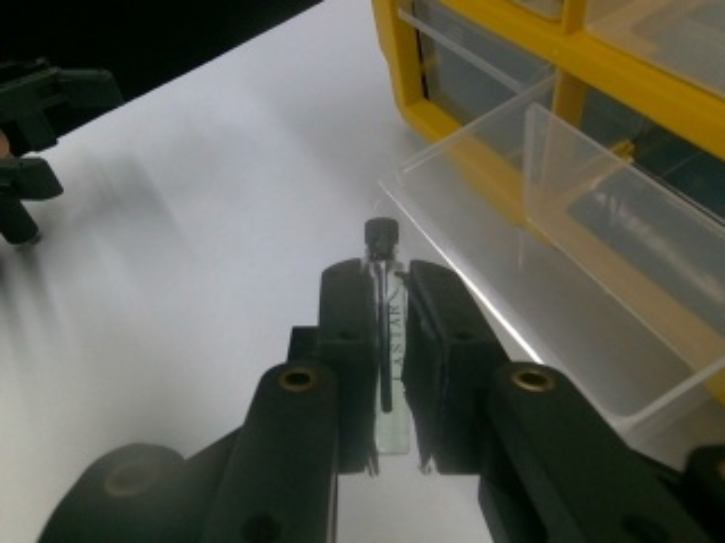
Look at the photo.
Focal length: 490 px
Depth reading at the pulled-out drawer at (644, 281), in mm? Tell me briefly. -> The pulled-out drawer at (644, 281) has a depth from the camera of 201 mm.
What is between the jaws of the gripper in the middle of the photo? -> A small clear vial with a dark cap is between the jaws.
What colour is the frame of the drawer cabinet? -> The frame of the drawer cabinet is yellow.
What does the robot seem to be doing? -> It seems to be holding a small vial near an open drawer, perhaps to put it in or after taking it out.
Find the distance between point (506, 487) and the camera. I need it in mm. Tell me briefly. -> The camera sees point (506, 487) at a depth of 65 mm.
